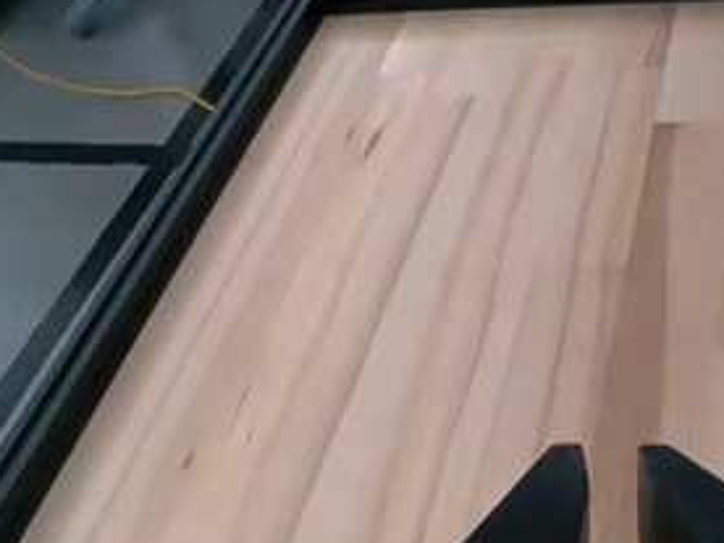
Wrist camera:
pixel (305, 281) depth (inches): 18.2
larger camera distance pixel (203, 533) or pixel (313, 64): pixel (313, 64)
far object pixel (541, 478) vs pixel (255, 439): pixel (255, 439)
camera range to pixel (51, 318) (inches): 78.3
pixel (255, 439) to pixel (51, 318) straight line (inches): 66.8
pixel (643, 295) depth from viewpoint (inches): 15.1
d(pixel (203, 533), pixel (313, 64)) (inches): 13.2
